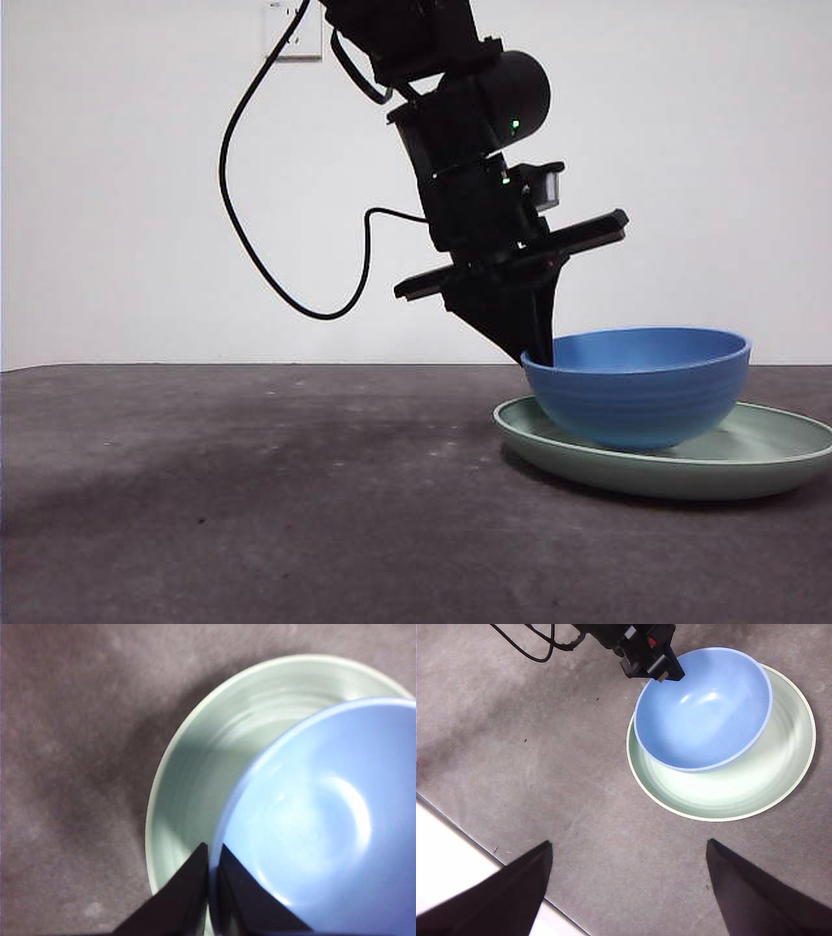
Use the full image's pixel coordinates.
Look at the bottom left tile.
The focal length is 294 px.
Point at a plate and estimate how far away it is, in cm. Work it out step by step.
Pixel: (195, 761)
Edges: (146, 821), (354, 662)
Size in pixels = sqrt((354 - 146)^2 + (821 - 662)^2) = 262 px
Real size ≈ 14.8 cm
Depth = focal length * real size / size in pixels = 294 * 14.8 / 262 = 16.6 cm
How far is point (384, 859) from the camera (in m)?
0.16
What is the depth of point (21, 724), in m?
0.16
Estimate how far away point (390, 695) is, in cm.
18.2
